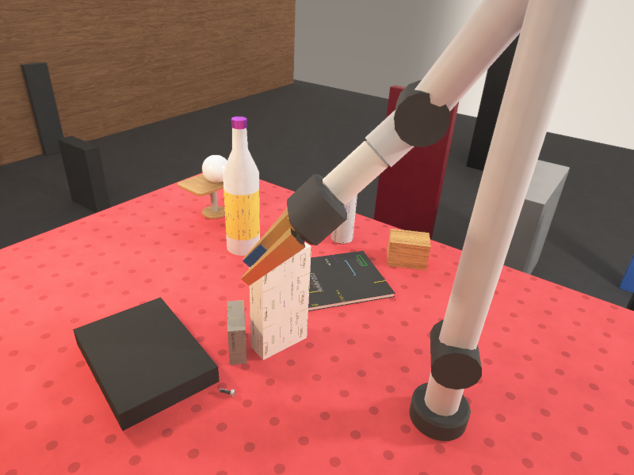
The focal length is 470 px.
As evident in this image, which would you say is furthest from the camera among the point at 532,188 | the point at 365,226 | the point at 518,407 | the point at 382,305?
the point at 532,188

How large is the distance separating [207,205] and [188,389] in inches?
25.72

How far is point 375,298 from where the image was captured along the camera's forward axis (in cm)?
94.3

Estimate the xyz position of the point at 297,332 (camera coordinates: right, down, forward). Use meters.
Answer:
(-0.034, 0.165, 0.813)

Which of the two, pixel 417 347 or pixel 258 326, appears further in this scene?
pixel 417 347

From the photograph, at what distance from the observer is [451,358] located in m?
0.596

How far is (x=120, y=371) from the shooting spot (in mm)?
704

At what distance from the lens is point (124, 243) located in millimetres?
1080

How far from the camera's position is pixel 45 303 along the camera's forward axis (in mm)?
884

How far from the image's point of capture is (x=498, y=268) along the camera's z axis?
0.541 metres

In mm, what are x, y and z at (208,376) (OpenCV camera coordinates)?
(-166, 213, 720)

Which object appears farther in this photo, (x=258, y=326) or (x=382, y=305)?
(x=382, y=305)

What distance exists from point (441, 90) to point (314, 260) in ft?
1.911

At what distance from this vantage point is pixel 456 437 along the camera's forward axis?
66.4 centimetres

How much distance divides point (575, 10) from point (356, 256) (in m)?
0.715

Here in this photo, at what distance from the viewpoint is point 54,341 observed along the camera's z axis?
799 mm

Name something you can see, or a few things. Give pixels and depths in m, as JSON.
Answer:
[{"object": "box", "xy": [236, 332], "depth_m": 0.739}, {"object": "bottle", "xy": [241, 193], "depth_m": 0.983}, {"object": "ball", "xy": [214, 168], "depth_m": 1.122}]

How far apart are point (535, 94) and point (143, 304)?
70.1 centimetres
